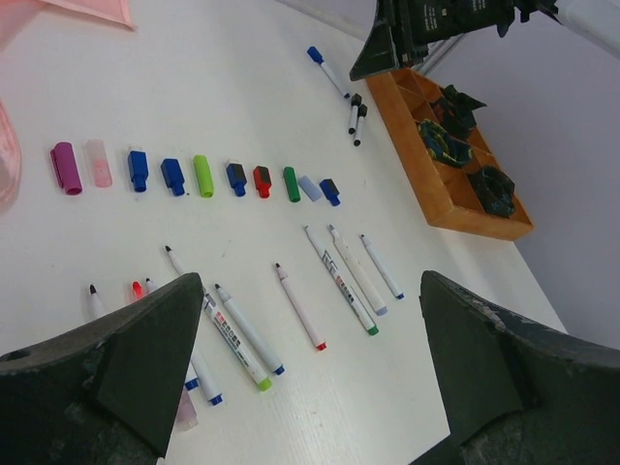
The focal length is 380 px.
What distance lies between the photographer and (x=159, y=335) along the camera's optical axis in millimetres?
106

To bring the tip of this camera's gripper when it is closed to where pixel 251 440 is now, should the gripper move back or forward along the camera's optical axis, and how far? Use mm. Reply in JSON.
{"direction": "forward", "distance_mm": 111}

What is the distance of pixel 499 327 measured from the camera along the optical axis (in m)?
0.089

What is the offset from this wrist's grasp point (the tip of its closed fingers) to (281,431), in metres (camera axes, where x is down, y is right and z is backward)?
(0.128, -0.023, -0.127)

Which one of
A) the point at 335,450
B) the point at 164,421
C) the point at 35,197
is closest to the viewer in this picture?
the point at 164,421

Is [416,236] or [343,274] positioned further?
[416,236]

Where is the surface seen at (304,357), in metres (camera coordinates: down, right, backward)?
(0.107, -0.010, -0.320)

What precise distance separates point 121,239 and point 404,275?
315 mm

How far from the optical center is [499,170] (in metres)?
0.635

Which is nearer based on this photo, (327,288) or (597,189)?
(327,288)

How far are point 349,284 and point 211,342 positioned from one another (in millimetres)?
165

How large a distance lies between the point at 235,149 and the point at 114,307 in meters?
0.209

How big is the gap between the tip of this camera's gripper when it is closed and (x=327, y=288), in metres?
0.230

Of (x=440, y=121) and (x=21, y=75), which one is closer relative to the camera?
(x=21, y=75)

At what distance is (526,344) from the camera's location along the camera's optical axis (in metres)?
0.078

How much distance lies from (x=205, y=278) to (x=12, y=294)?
12.3cm

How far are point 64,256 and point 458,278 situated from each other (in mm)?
467

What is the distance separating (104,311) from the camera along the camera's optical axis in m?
0.245

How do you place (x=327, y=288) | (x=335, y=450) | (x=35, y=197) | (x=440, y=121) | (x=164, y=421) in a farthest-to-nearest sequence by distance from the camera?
(x=440, y=121)
(x=327, y=288)
(x=335, y=450)
(x=35, y=197)
(x=164, y=421)

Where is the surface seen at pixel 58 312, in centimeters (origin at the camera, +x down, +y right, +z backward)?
(5.0, -16.0, -23.2)

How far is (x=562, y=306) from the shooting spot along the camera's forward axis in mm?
715

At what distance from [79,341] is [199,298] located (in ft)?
0.206

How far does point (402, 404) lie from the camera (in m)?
0.356

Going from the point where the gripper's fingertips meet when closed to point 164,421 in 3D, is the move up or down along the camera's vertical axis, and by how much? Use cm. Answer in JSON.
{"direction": "down", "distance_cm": 3.7}

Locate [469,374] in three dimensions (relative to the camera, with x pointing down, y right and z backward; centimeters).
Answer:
(3.9, 4.2, -10.2)

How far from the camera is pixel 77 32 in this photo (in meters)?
0.355

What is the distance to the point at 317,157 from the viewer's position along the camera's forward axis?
1.581 feet
